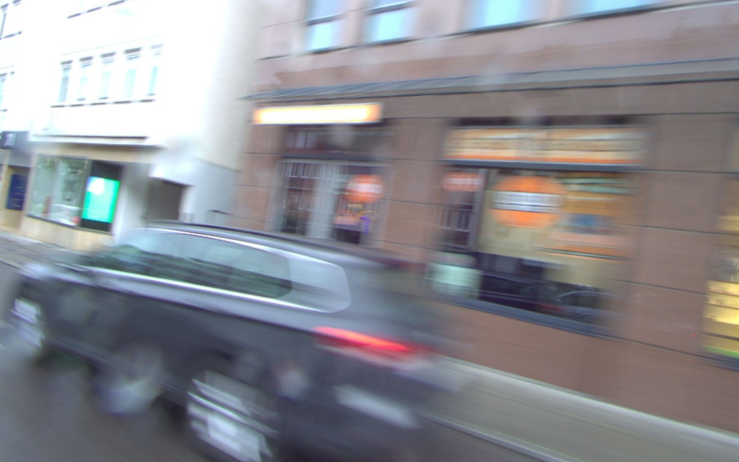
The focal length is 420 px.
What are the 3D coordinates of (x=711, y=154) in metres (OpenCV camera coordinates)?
(3.87, -0.84, 4.68)

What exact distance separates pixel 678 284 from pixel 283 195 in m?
6.78

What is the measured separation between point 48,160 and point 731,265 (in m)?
18.0

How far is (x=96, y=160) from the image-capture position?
12.3 meters

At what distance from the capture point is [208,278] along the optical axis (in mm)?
3304

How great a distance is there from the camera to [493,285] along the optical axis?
20.1 ft

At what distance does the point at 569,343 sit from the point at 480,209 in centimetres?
996

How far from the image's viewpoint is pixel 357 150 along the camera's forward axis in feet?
33.1

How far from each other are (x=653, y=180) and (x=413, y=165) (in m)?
3.27

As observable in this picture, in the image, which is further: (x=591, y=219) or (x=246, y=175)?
(x=246, y=175)

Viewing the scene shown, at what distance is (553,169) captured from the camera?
18.7 ft

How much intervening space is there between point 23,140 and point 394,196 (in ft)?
46.2

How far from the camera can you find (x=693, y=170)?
4.76 metres

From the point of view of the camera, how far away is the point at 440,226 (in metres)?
6.56

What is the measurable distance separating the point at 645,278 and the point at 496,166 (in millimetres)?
2354

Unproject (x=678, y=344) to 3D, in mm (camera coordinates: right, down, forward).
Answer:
(3478, 1223, 4613)

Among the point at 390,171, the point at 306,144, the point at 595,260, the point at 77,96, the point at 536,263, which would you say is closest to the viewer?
the point at 595,260

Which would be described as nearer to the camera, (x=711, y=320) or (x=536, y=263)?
(x=711, y=320)

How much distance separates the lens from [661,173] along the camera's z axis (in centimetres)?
492

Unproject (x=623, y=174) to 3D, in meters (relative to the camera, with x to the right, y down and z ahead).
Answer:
(3.20, -0.69, 5.24)

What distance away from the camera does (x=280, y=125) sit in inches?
304

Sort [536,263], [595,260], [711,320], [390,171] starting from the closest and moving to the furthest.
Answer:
[711,320] < [595,260] < [536,263] < [390,171]

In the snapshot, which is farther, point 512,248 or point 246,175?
point 246,175
